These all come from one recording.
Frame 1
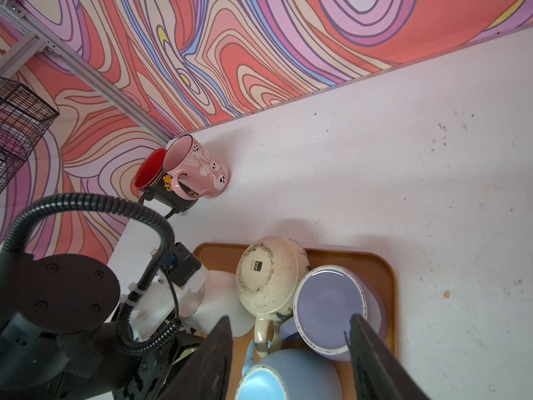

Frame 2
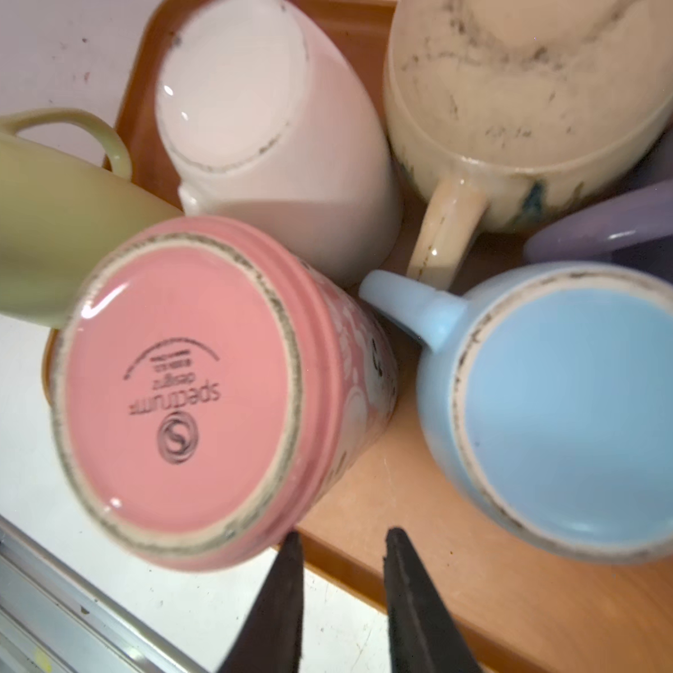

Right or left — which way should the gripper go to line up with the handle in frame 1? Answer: left
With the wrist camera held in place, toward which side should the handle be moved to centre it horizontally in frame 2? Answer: left
